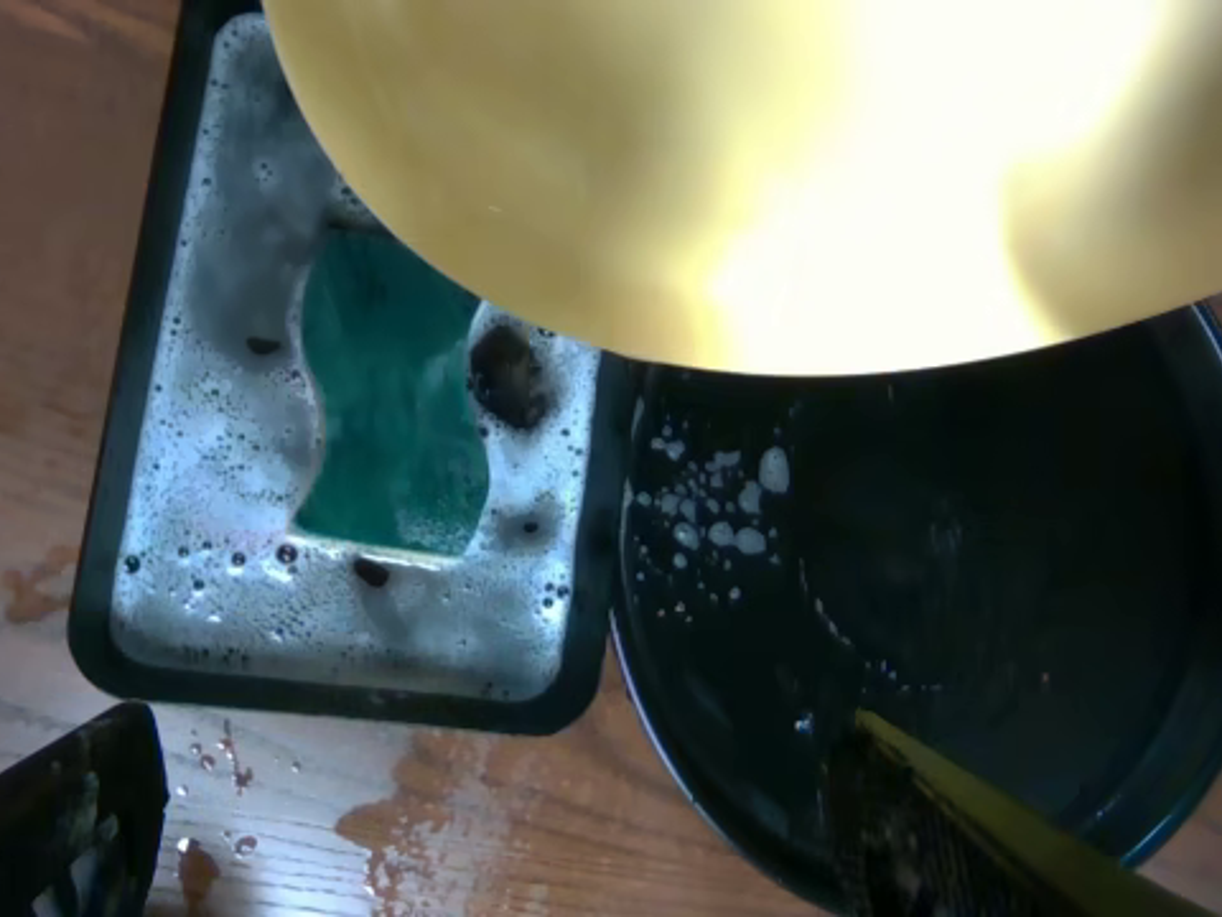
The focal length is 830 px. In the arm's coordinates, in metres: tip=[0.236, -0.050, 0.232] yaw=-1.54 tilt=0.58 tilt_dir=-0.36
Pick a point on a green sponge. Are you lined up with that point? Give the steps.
Green sponge: at (393, 396)
Where the gripper would land: (344, 590)
Gap right in the image ≈ 0.015 m
Gap up in the image ≈ 0.075 m
Image right, in the arm's axes = (cos(yaw), sin(yaw)) = (cos(-1.54), sin(-1.54)) = (0.031, -1.000)
Image up, in the arm's axes = (-sin(yaw), cos(yaw)) = (1.000, 0.031)
Move = gap right * image right + gap up * image up = 0.015 * (0.031, -1.000) + 0.075 * (1.000, 0.031) = (0.075, -0.013) m
Goal = tip + move = (0.236, -0.050) + (0.075, -0.013) = (0.311, -0.063) m
Distance to move = sqrt(0.075^2 + (-0.013)^2) = 0.076 m
Lined up (within 0.02 m)? 0.076 >= 0.02, so no
